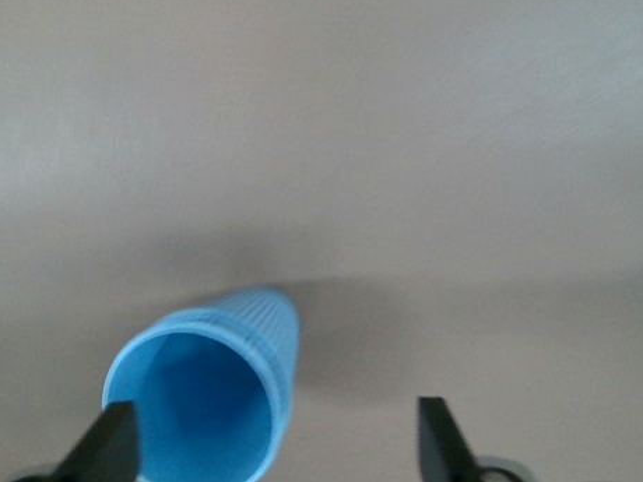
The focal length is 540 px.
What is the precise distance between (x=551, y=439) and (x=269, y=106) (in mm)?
277

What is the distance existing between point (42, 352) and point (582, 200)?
374 millimetres

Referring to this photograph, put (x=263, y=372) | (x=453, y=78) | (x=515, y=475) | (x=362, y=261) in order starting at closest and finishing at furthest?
(x=515, y=475) < (x=263, y=372) < (x=453, y=78) < (x=362, y=261)

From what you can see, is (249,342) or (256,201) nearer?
(249,342)

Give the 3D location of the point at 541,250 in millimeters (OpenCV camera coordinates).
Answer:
(134, 6, 331)

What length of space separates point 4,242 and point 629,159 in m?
0.409

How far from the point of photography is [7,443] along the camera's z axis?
39.9 centimetres

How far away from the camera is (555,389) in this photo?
1.128 ft

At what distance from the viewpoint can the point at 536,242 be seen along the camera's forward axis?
0.330 metres

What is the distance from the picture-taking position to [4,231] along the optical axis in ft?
1.220

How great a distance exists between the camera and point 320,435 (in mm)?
369

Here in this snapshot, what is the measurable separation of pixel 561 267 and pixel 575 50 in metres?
0.128

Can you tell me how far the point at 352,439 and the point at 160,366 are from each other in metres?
0.151

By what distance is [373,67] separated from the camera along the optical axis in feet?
1.068

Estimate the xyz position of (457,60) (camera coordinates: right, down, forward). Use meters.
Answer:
(0.081, -0.108, 0.319)

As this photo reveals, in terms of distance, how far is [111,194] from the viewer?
35.9 cm

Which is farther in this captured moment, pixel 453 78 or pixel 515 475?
pixel 453 78

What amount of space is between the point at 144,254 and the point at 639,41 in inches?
13.02

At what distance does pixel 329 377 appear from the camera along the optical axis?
362 millimetres

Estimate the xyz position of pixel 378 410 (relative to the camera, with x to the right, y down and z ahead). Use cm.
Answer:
(3.7, 11.1, 36.1)

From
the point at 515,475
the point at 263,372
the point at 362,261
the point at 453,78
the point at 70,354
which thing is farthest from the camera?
the point at 70,354

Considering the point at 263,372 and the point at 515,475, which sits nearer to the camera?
the point at 515,475

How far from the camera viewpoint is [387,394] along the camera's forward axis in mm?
358
